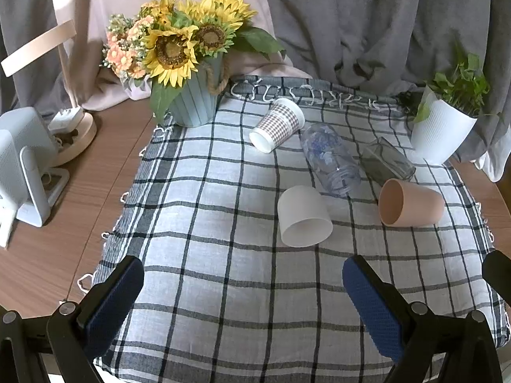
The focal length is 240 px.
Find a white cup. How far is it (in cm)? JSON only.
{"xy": [304, 217], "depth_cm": 28.3}
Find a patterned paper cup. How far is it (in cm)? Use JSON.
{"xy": [284, 118], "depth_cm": 42.1}
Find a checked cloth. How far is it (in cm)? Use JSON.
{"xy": [238, 317], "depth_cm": 26.7}
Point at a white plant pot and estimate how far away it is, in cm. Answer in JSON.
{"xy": [435, 138], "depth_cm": 39.0}
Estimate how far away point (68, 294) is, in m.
0.273
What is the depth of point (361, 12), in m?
0.376
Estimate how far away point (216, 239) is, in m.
0.337
